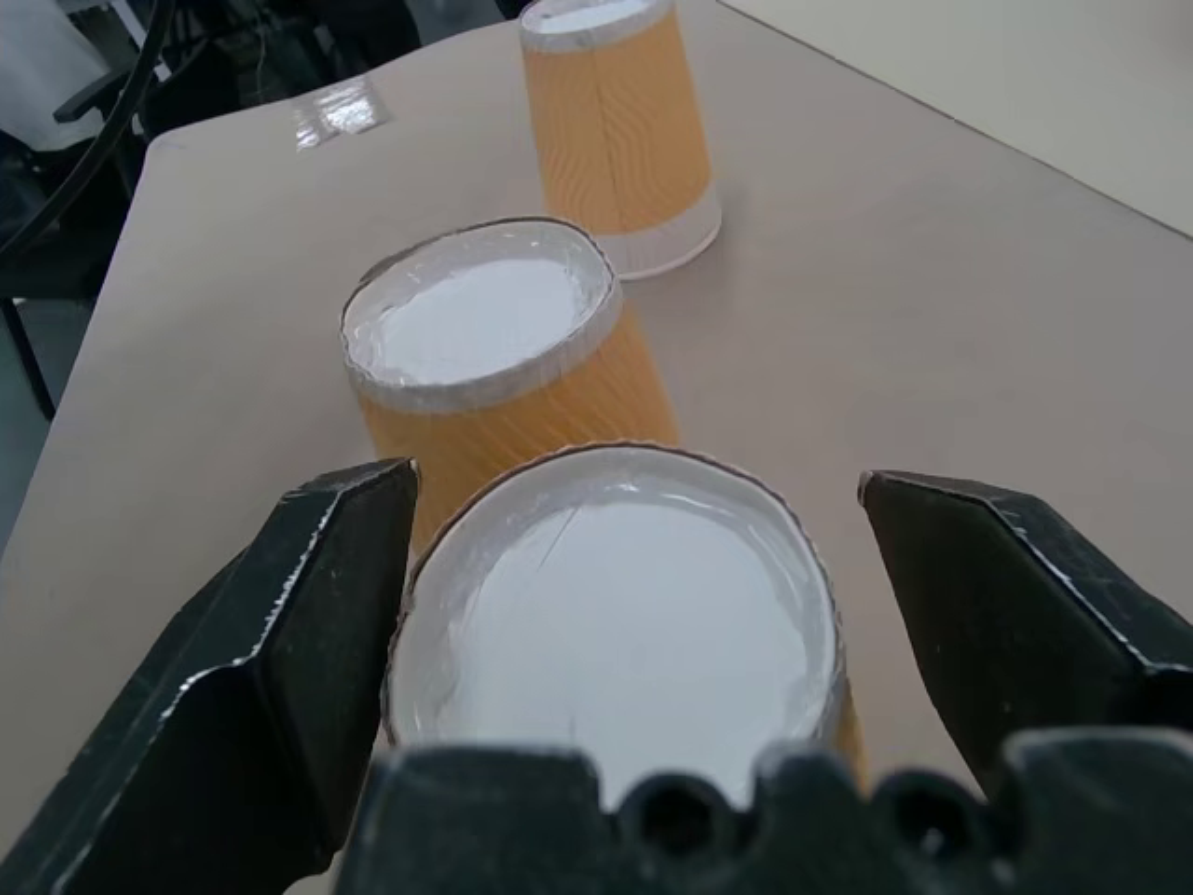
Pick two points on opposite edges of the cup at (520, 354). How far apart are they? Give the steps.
True size ≈ 5.1 cm
Endpoints: (367, 419), (629, 308)
Size in the image = √((629 - 367)² + (419 - 308)²) = 285 px
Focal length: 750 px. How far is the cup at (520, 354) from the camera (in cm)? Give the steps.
Distance = focal length · true size / size in the image = 750 · 5.1 / 285 = 13.4 cm
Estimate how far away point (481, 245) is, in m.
0.147
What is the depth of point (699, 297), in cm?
25.9
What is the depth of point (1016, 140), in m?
0.287
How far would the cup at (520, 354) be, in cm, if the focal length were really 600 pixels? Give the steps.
Distance = focal length · true size / size in the image = 600 · 5.1 / 285 = 10.7 cm
